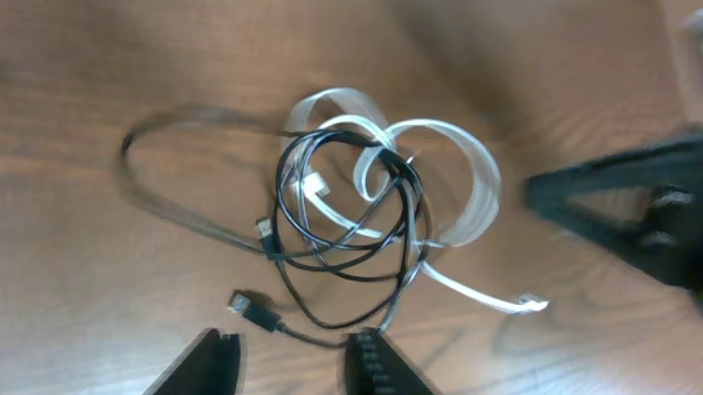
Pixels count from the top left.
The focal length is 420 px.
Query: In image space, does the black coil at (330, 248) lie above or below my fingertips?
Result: above
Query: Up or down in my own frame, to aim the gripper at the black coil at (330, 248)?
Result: down
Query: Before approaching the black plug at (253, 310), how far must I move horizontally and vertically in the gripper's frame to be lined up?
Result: left by 3 cm / down by 15 cm
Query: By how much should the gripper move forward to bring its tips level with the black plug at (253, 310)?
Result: 19 cm
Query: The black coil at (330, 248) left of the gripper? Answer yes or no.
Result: no
